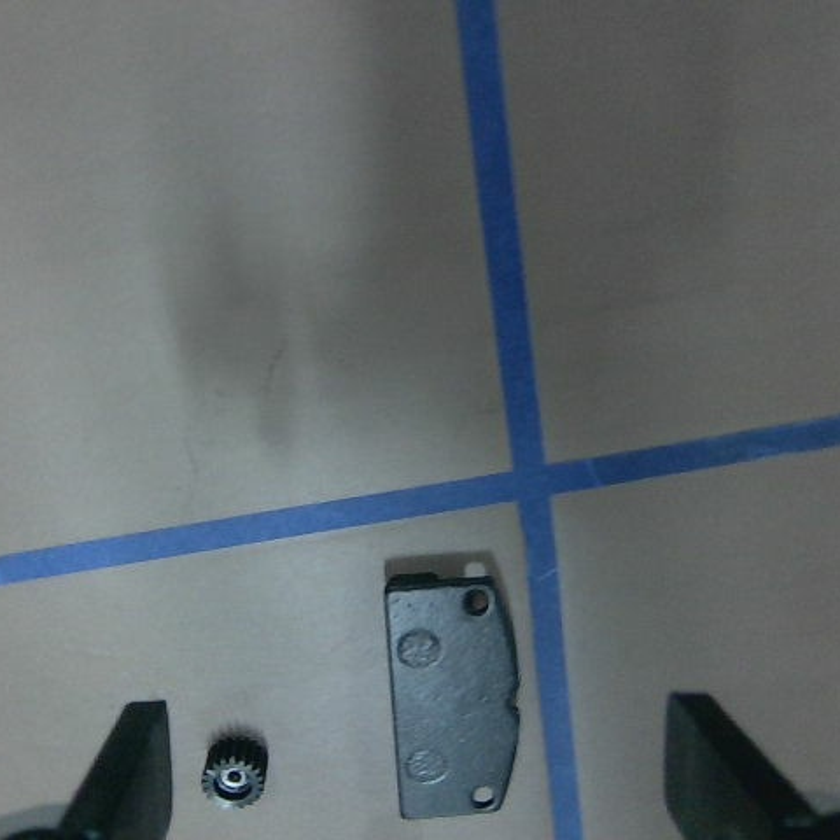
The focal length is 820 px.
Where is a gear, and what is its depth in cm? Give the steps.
Pixel: (233, 777)
Endpoints: (203, 772), (265, 772)
Span in the image = 265 − 203 = 62 px
Physical span ≈ 2.1 cm
Depth = focal length × physical span ÷ span in the image = 820 × 2.1 ÷ 62 = 27.8 cm
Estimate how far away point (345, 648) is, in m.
0.275
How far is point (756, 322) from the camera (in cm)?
23.8
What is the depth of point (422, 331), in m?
0.239
